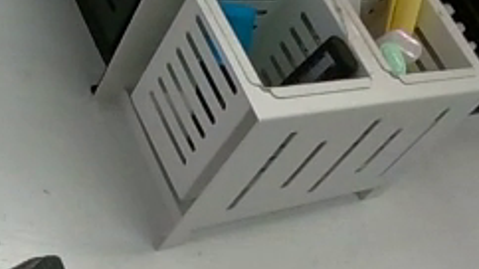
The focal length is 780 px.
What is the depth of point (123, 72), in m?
0.463
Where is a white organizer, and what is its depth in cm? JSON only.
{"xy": [238, 143], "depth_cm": 37.6}
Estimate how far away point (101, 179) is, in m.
0.455
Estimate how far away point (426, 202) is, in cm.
59.5
